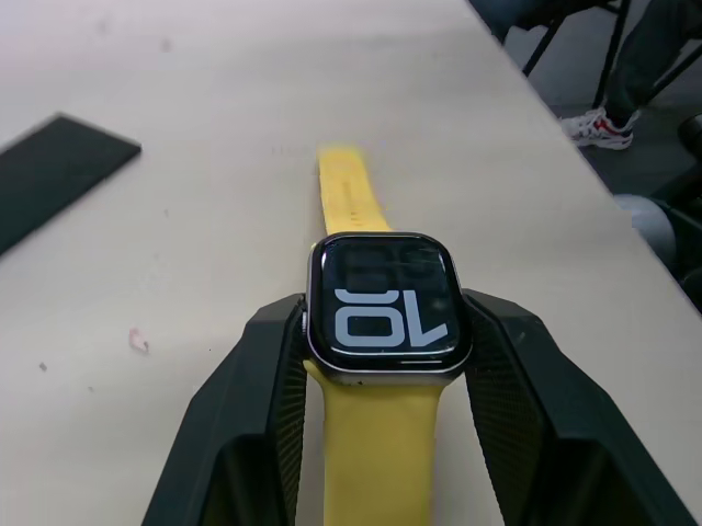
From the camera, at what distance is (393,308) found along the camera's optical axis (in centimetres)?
9.1

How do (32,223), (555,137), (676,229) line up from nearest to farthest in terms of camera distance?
(32,223) < (555,137) < (676,229)

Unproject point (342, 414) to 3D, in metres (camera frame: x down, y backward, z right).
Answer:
(0.030, -0.085, -0.001)

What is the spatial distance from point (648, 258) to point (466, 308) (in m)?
0.123

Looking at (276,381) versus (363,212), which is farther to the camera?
(363,212)

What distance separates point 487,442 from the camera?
0.083m

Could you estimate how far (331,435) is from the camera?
86mm

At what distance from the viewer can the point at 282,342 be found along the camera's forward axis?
7.9 centimetres

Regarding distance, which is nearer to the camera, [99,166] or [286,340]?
[286,340]

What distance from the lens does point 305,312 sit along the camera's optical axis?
0.311 ft

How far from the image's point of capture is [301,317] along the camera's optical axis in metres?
0.094

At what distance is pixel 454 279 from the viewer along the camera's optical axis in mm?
99

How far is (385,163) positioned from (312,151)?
0.036 m

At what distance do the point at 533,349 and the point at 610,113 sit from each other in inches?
51.52

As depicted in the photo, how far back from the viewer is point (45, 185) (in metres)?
0.189

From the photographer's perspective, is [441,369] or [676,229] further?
[676,229]

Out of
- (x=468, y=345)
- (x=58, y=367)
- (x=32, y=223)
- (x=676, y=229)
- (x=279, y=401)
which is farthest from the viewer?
(x=676, y=229)

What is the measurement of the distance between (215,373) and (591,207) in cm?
18.1

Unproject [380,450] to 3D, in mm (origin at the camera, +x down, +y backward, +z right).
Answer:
(37, -85, 7)

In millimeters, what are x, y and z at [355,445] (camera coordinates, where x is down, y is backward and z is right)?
(36, -85, 2)

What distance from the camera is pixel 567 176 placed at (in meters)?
0.201

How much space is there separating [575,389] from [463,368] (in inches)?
0.96

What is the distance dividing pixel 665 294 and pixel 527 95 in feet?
0.455
